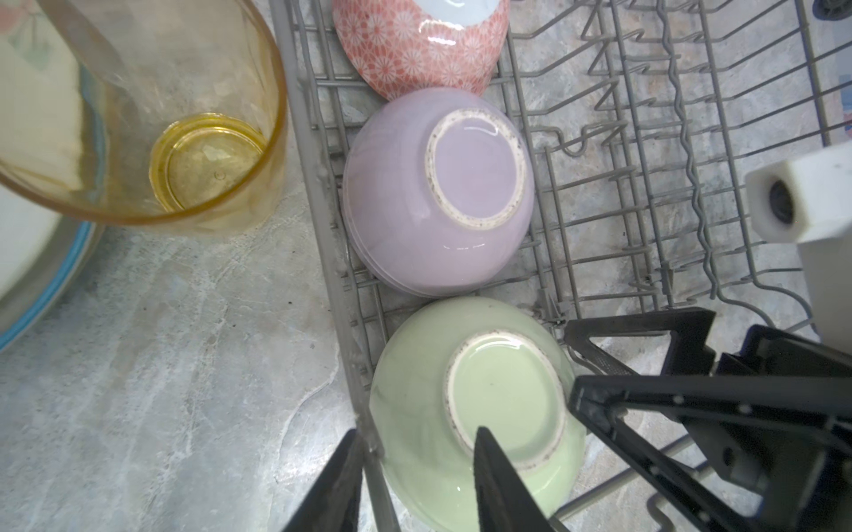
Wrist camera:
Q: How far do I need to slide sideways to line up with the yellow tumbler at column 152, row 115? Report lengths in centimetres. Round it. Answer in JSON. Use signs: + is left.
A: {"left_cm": 14}
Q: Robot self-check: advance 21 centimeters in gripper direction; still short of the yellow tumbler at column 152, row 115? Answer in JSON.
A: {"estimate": false}
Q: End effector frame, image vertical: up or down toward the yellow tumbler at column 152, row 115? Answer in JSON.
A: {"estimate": "up"}
